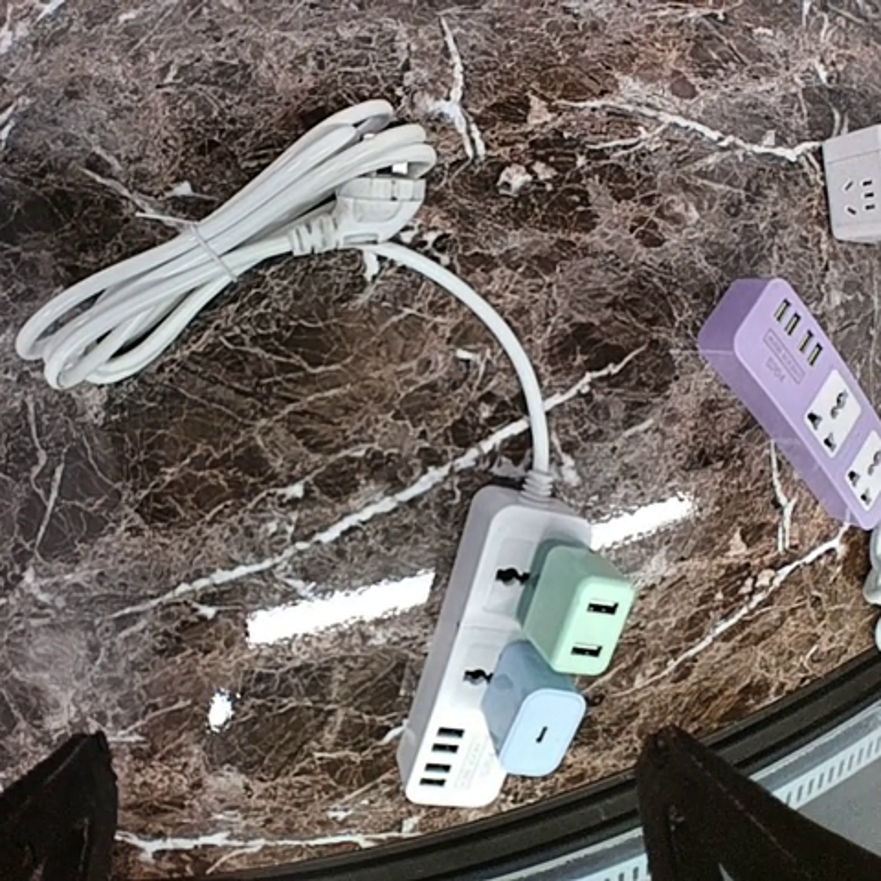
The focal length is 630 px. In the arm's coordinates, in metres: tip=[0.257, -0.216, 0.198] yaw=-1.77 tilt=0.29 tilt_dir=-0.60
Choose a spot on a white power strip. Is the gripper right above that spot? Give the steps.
White power strip: at (448, 762)
Going straight down, the gripper lands at: (333, 502)
Gap right in the picture: about 0.048 m
Gap up in the picture: about -0.125 m
Picture right, in the arm's axes = (cos(yaw), sin(yaw)) = (cos(-1.77), sin(-1.77)) = (-0.198, -0.980)
Picture up, in the arm's axes = (-sin(yaw), cos(yaw)) = (0.980, -0.198)
Move = gap right * picture right + gap up * picture up = 0.048 * (-0.198, -0.980) + (-0.125) * (0.980, -0.198) = (-0.132, -0.022) m
New position = tip + move = (0.257, -0.216) + (-0.132, -0.022) = (0.125, -0.238) m
Distance to move = sqrt((-0.132)^2 + (-0.022)^2) = 0.134 m
Lined up (within 0.02 m)? 0.134 >= 0.02, so no
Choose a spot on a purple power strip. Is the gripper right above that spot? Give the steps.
Purple power strip: at (762, 340)
Going straight down, the gripper lands at: (333, 502)
Gap right in the picture: about 0.197 m
Gap up in the picture: about 0.071 m
Picture right, in the arm's axes = (cos(yaw), sin(yaw)) = (cos(-1.77), sin(-1.77)) = (-0.198, -0.980)
Picture up, in the arm's axes = (-sin(yaw), cos(yaw)) = (0.980, -0.198)
Move = gap right * picture right + gap up * picture up = 0.197 * (-0.198, -0.980) + 0.071 * (0.980, -0.198) = (0.031, -0.207) m
New position = tip + move = (0.257, -0.216) + (0.031, -0.207) = (0.288, -0.423) m
Distance to move = sqrt(0.031^2 + (-0.207)^2) = 0.209 m
Lined up (within 0.02 m)? 0.209 >= 0.02, so no
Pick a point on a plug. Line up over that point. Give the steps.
Plug: at (575, 604)
Going straight down, the gripper lands at: (333, 502)
Gap right in the picture: about 0.082 m
Gap up in the picture: about -0.024 m
Picture right, in the arm's axes = (cos(yaw), sin(yaw)) = (cos(-1.77), sin(-1.77)) = (-0.198, -0.980)
Picture up, in the arm's axes = (-sin(yaw), cos(yaw)) = (0.980, -0.198)
Move = gap right * picture right + gap up * picture up = 0.082 * (-0.198, -0.980) + (-0.024) * (0.980, -0.198) = (-0.040, -0.076) m
New position = tip + move = (0.257, -0.216) + (-0.040, -0.076) = (0.217, -0.292) m
Distance to move = sqrt((-0.040)^2 + (-0.076)^2) = 0.086 m
Lined up before moving (within 0.02 m)? 0.086 >= 0.02, so no
